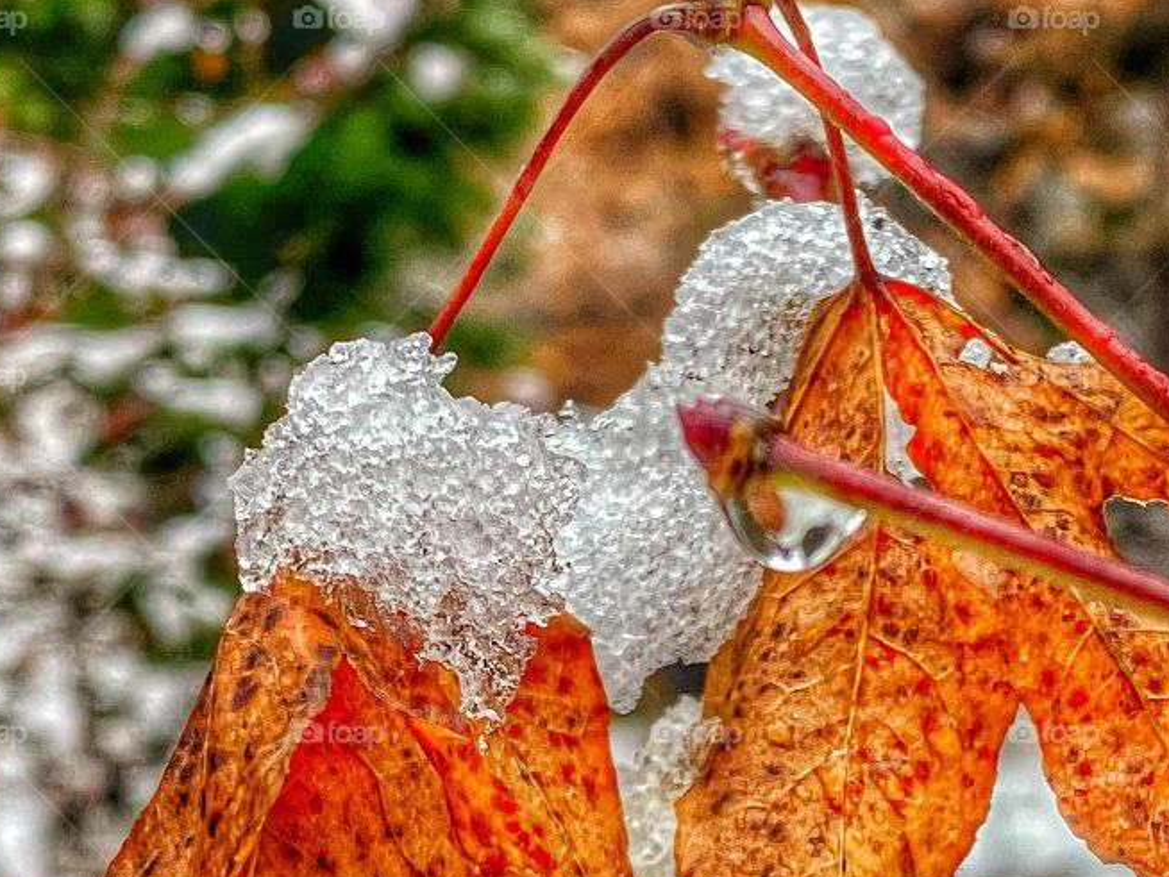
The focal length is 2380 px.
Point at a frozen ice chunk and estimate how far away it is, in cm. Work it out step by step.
Position in the image: (647, 465)
Endpoints: (608, 701), (812, 204)
Span in the image = √((812 − 608)² + (701 − 204)²) = 537 px
Physical span ≈ 3.7 cm
Distance from the camera = focal length × physical span / span in the image = 2380 × 3.7 / 537 = 16.4 cm
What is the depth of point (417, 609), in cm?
15.4
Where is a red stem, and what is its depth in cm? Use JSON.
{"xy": [1071, 315], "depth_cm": 14.3}
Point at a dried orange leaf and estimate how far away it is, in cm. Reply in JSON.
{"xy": [951, 670], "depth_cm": 15.8}
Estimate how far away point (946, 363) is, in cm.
16.3
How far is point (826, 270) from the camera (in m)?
0.170
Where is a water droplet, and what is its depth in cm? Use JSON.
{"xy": [789, 524], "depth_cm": 14.5}
